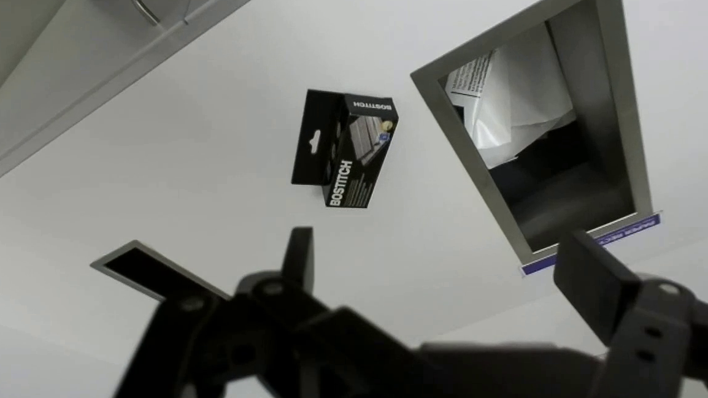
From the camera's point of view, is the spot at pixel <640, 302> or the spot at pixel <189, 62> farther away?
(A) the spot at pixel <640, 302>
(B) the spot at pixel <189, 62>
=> B
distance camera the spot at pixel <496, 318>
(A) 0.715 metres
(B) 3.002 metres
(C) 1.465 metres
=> A
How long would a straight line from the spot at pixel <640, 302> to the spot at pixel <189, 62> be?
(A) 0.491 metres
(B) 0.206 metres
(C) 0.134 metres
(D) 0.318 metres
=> D
